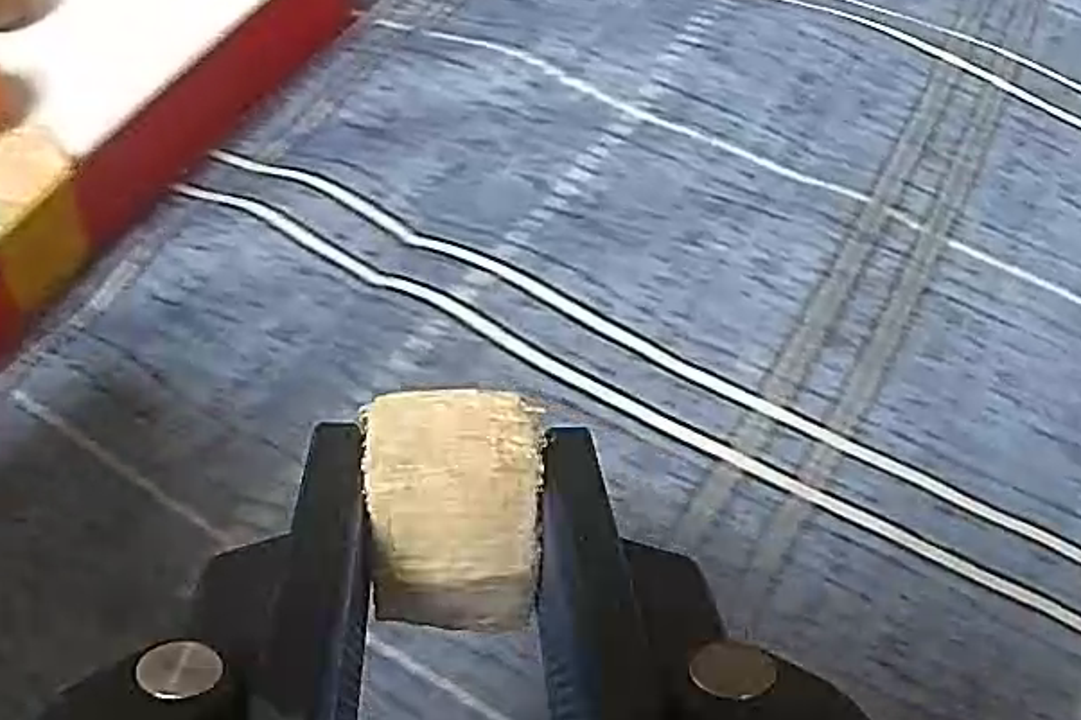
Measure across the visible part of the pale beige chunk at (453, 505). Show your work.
True size ≈ 2.6 cm
Edge pixels: (453, 390), (453, 631)
Size in pixels = 631 − 390 = 241 px
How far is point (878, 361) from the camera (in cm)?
22.7
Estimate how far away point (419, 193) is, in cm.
26.8
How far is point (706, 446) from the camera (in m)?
0.21
